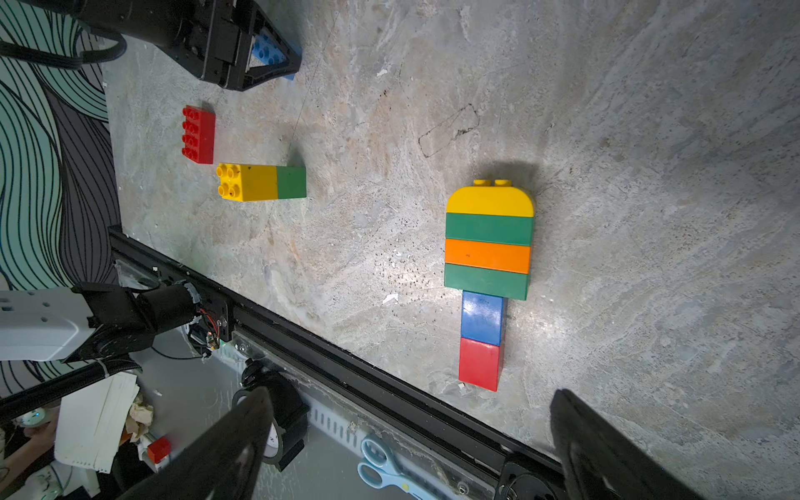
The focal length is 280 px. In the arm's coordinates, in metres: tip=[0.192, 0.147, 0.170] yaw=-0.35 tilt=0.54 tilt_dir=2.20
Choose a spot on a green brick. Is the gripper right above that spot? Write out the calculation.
Green brick: at (501, 283)
Spot straight below the gripper: (488, 288)
Error right in the image: about 0.010 m
Error up in the image: about 0.005 m
Image right, in the arm's axes = (cos(yaw), sin(yaw)) = (cos(-0.35), sin(-0.35)) = (0.939, -0.343)
Image up, in the arm's axes = (-sin(yaw), cos(yaw)) = (0.343, 0.939)
Move = error right * image right + error up * image up = 0.010 * (0.939, -0.343) + 0.005 * (0.343, 0.939) = (0.011, 0.001) m
Target = tip + move = (0.192, 0.147) + (0.011, 0.001) = (0.203, 0.148) m
Distance to move = sqrt(0.011^2 + 0.001^2) = 0.011 m
Lined up (within 0.02 m)? 0.011 < 0.02, so yes
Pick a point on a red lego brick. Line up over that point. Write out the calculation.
Red lego brick: at (198, 126)
Spot straight below the gripper: (488, 288)
Error right in the image: about -0.379 m
Error up in the image: about 0.146 m
Image right, in the arm's axes = (cos(yaw), sin(yaw)) = (cos(-0.35), sin(-0.35)) = (0.939, -0.343)
Image up, in the arm's axes = (-sin(yaw), cos(yaw)) = (0.343, 0.939)
Move = error right * image right + error up * image up = -0.379 * (0.939, -0.343) + 0.146 * (0.343, 0.939) = (-0.306, 0.267) m
Target = tip + move = (0.192, 0.147) + (-0.306, 0.267) = (-0.114, 0.414) m
Distance to move = sqrt((-0.306)^2 + 0.267^2) = 0.406 m
Lined up already (within 0.02 m)? 0.406 >= 0.02, so no
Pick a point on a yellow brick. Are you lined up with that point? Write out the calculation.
Yellow brick: at (248, 183)
Spot straight below the gripper: (488, 288)
Error right in the image: about -0.218 m
Error up in the image: about 0.075 m
Image right, in the arm's axes = (cos(yaw), sin(yaw)) = (cos(-0.35), sin(-0.35)) = (0.939, -0.343)
Image up, in the arm's axes = (-sin(yaw), cos(yaw)) = (0.343, 0.939)
Move = error right * image right + error up * image up = -0.218 * (0.939, -0.343) + 0.075 * (0.343, 0.939) = (-0.179, 0.145) m
Target = tip + move = (0.192, 0.147) + (-0.179, 0.145) = (0.013, 0.292) m
Distance to move = sqrt((-0.179)^2 + 0.145^2) = 0.230 m
Lined up (within 0.02 m)? 0.230 >= 0.02, so no
